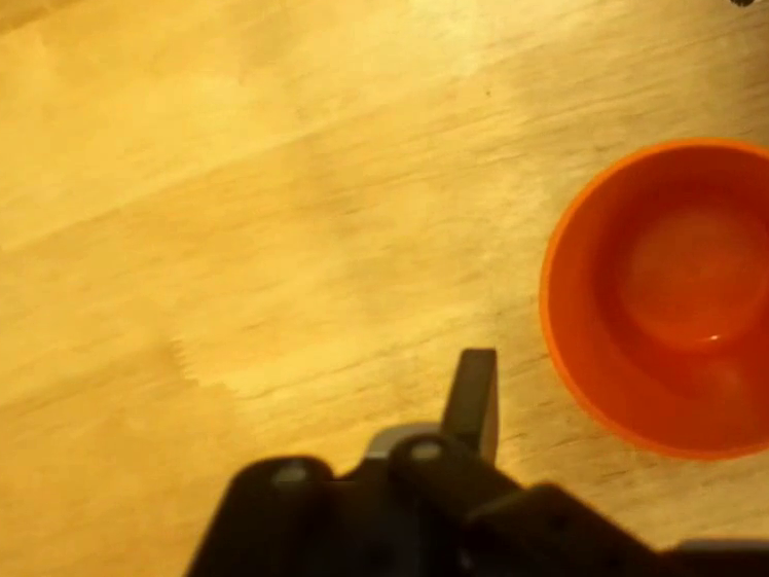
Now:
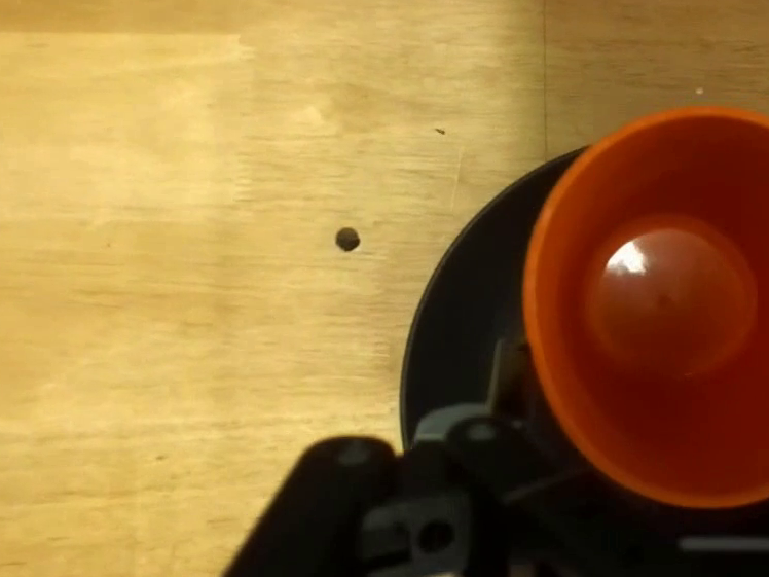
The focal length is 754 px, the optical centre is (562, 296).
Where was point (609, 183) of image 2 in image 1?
moved
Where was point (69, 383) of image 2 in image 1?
[486, 256]
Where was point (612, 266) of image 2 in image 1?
moved
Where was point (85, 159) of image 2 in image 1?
[413, 16]
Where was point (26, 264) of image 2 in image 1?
[399, 150]
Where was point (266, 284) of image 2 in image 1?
[652, 83]
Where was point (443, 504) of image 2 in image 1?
on the gripper
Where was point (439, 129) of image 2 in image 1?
out of view
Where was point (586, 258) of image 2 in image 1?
moved
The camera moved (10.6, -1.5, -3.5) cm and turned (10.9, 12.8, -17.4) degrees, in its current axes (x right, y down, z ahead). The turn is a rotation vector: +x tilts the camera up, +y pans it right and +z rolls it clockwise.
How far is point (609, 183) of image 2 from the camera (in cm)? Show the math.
In image 1: it moved, so can't triangulate
Estimated depth ~ 17.8 cm
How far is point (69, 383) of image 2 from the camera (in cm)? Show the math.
In image 1: (486, 256)
Lens distortion: small
Without the rotation = (486, 256) rotated by (-10.9, -12.8, 17.4) degrees = (304, 351)
Shift in x = 304 - 69 = 235 px
Pixels from centre = 304 - 562 = -258 px
Depth = (focal length * move right - pixels from centre * move ahead) / shift = (754 * 10.6 - (-258) * (-3.5)) / 235 = (7992.4 - 903) / 235 = 7089.4 / 235 = 30.2 cm
